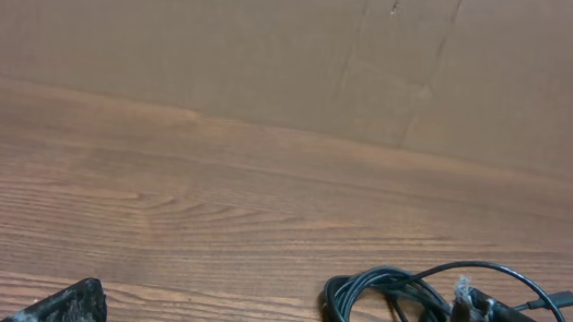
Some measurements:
The off-center distance of the small connector seen at 564,299 from the gripper centerline is 227 millimeters to the right.
Moving straight along its axis, the tool tip reaches the level of the small connector seen at 564,299 after 140 millimeters.
